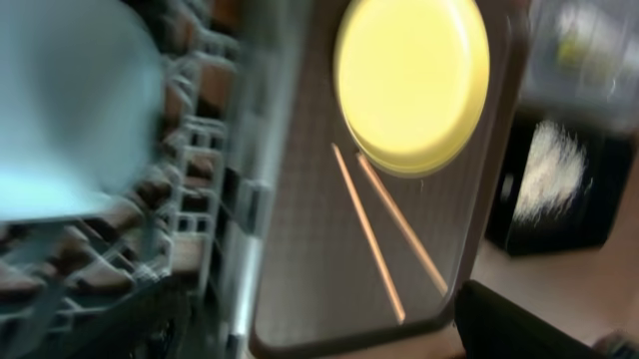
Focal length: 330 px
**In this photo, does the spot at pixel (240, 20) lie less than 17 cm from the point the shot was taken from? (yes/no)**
no

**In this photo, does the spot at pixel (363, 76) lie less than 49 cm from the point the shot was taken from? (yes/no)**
yes

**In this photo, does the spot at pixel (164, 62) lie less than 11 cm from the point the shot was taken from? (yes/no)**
no

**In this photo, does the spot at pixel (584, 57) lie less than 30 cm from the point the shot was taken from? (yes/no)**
no

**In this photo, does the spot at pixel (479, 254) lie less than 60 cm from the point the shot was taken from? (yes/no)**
yes

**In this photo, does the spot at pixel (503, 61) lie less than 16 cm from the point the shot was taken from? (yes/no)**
no

